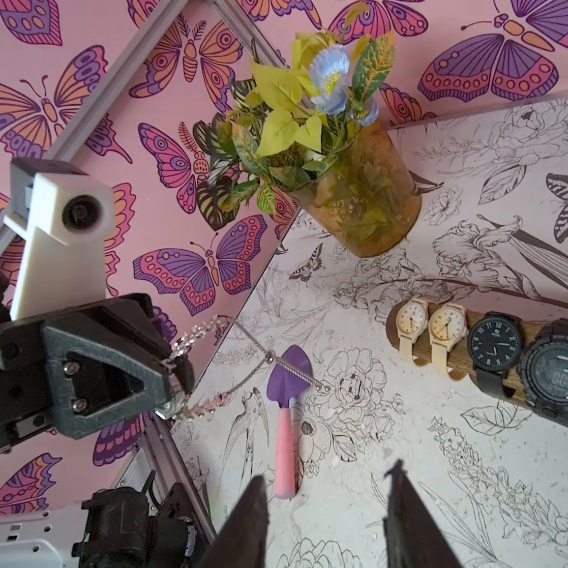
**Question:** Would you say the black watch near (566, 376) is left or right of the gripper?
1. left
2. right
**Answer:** 2.

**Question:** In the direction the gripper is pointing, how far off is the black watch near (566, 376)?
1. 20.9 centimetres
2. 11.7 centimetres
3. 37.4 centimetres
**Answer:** 2.

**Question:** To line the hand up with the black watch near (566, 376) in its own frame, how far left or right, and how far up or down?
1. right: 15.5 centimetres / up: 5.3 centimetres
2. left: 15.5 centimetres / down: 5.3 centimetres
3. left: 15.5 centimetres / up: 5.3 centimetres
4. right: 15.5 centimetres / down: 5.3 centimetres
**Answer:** 4.

